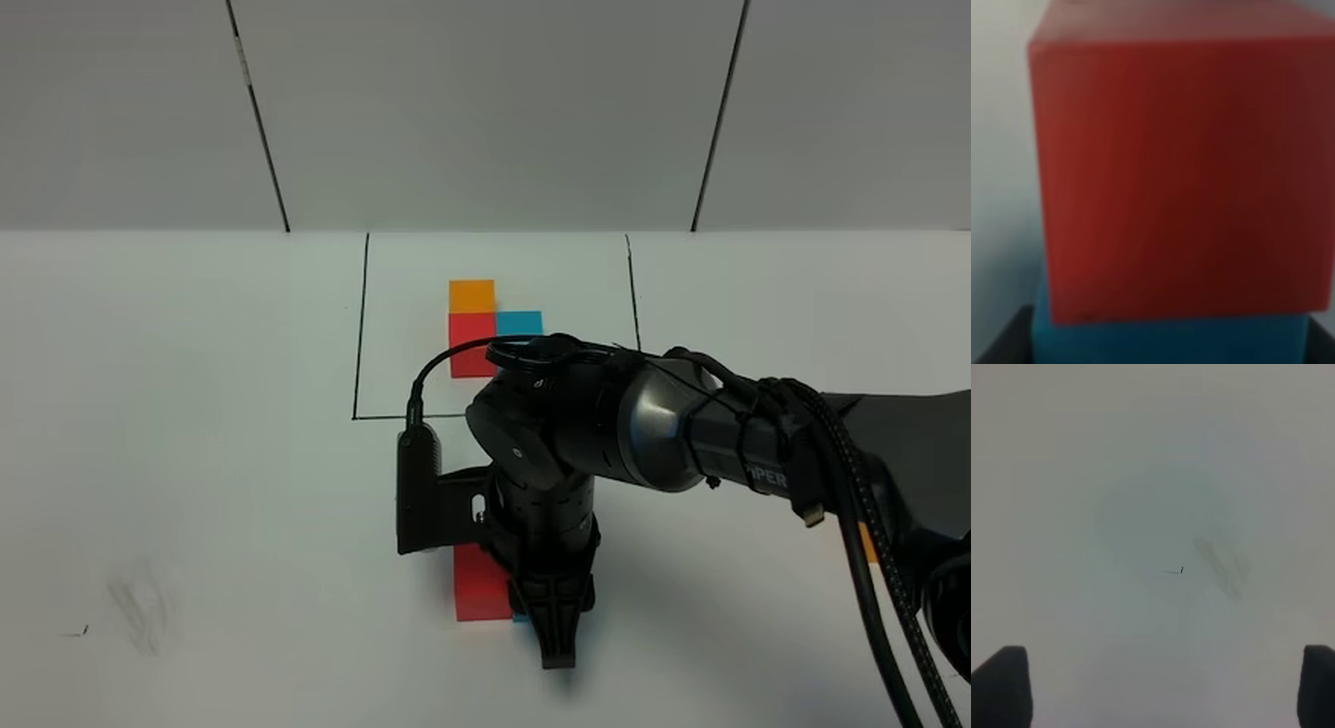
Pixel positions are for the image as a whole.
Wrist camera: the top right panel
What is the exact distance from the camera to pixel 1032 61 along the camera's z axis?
72 millimetres

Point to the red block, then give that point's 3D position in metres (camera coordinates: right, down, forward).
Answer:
(1190, 153), at (0.005, -0.004, 0.078)

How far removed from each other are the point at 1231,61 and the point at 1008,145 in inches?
2.38

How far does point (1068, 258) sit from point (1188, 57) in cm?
3.2

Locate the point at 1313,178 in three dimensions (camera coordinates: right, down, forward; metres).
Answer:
(0.021, 0.000, 0.081)

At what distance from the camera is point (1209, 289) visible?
88 millimetres

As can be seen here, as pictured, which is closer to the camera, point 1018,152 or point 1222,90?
point 1222,90

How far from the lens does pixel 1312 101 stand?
0.251 ft

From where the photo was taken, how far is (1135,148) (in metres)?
0.077

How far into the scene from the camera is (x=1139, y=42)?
0.072 m

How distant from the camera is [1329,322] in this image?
148 mm

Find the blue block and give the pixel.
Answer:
(1170,359)

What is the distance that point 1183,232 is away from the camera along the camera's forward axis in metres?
0.083

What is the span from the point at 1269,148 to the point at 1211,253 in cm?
1.7

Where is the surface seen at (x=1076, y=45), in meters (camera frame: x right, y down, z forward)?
(-0.009, -0.016, 0.071)

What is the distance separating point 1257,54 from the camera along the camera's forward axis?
2.90 inches

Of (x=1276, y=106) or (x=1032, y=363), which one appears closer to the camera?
(x=1276, y=106)

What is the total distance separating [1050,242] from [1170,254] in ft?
0.056
